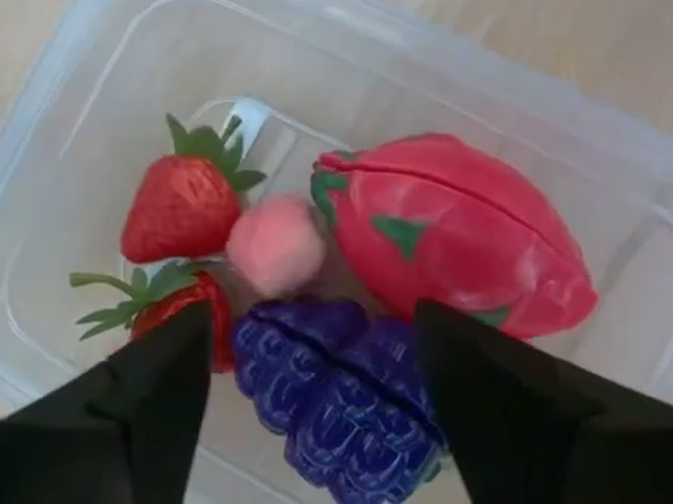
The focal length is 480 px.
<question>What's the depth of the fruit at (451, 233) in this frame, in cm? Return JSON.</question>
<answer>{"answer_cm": 10.7}</answer>
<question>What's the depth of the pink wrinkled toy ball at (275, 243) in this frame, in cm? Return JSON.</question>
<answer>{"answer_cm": 12.5}</answer>
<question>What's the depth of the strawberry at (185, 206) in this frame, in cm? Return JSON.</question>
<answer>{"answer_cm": 13.4}</answer>
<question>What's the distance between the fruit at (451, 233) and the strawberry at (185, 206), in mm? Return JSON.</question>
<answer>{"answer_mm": 70}</answer>
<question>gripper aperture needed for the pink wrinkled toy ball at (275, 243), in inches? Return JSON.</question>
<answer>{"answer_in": 0.9}</answer>
